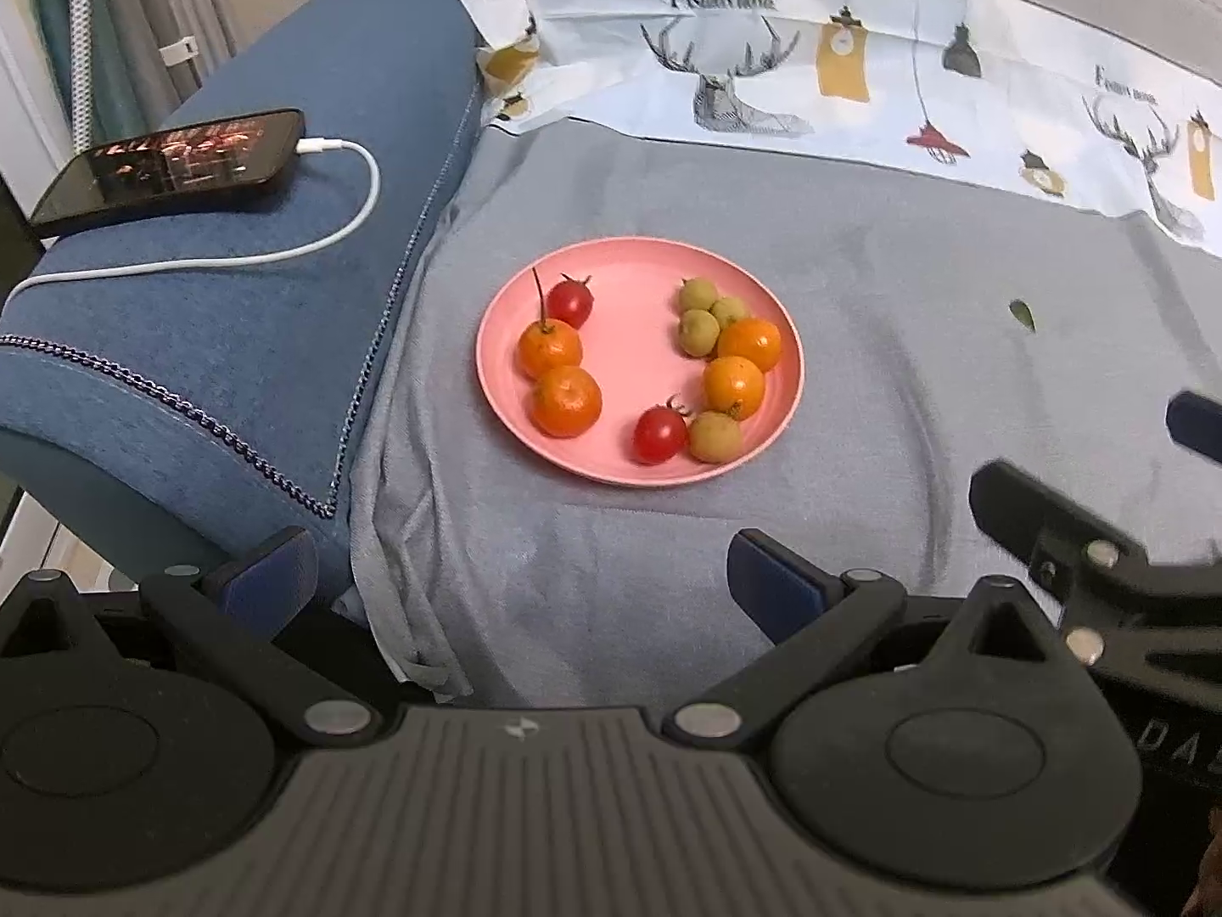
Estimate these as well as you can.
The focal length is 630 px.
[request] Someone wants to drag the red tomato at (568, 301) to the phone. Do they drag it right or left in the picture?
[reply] left
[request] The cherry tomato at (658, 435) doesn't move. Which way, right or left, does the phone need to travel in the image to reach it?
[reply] right
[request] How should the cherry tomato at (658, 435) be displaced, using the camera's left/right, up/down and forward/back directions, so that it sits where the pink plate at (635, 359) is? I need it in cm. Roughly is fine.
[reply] left 0, up 4 and forward 6
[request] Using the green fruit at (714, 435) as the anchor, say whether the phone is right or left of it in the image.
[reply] left
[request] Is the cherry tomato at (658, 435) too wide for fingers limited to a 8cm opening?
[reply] No.
